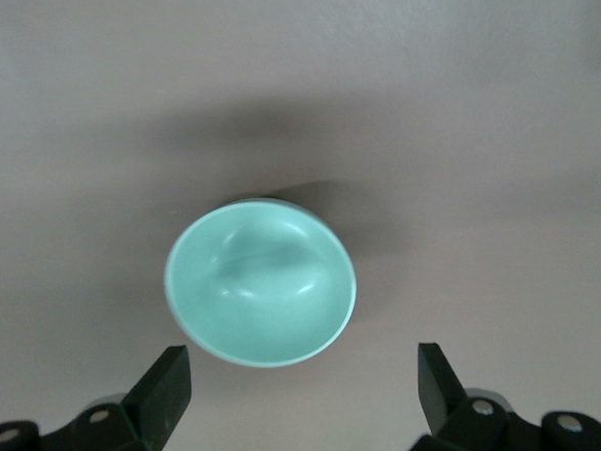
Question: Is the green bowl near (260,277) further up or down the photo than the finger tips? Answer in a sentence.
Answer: The green bowl near (260,277) is further up in the photo.

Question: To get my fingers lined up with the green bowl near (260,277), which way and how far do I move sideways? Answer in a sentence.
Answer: The left/right displacement of the green bowl near (260,277) relative to the tool tip is 4.4 cm left.

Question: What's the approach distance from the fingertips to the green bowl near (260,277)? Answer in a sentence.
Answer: Counting only the direction the gripper points, the green bowl near (260,277) is ahead of the jaw tips by 15.8 cm.

